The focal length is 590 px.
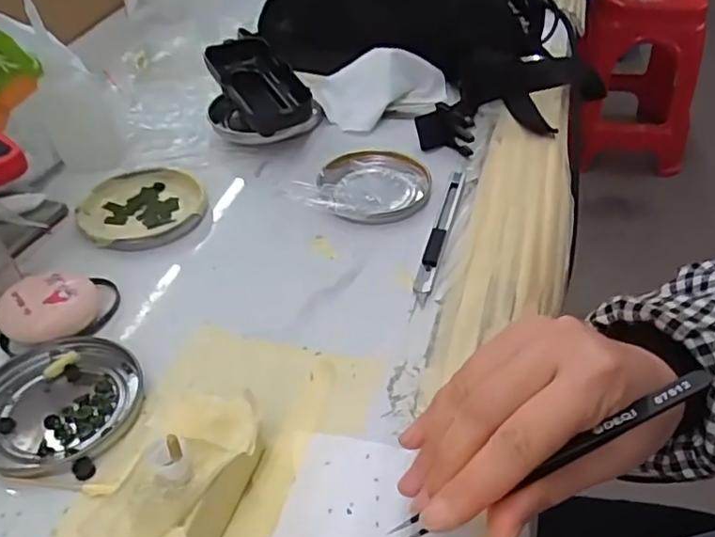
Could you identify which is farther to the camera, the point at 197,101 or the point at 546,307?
the point at 197,101

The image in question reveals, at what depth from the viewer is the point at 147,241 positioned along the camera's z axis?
15.88 inches

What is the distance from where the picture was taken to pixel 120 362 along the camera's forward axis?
33.0 centimetres

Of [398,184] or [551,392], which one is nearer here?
[551,392]

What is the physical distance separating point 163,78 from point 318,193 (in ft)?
0.829

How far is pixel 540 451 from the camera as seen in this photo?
0.653 ft

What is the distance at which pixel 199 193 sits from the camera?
438 mm

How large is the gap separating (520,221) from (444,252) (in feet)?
0.198

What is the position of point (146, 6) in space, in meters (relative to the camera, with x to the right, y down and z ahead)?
(-0.234, -0.292, 0.752)

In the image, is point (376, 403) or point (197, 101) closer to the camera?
point (376, 403)

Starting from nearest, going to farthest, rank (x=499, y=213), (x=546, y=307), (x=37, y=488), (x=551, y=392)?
(x=551, y=392), (x=37, y=488), (x=546, y=307), (x=499, y=213)

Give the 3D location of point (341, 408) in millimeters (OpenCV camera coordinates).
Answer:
(-7, 71, 297)

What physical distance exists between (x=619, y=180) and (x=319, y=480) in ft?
5.618

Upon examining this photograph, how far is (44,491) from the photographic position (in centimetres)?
27.5

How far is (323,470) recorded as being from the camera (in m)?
0.270

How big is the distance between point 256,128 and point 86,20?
1.101 feet

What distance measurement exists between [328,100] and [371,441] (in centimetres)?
34.2

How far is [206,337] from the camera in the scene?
34.1 cm

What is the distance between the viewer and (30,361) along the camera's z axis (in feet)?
1.082

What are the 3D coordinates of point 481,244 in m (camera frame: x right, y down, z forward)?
(0.080, -0.015, 0.375)

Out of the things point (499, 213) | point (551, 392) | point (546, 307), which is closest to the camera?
point (551, 392)

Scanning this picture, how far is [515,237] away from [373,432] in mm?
170

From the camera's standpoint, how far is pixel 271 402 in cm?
30.2
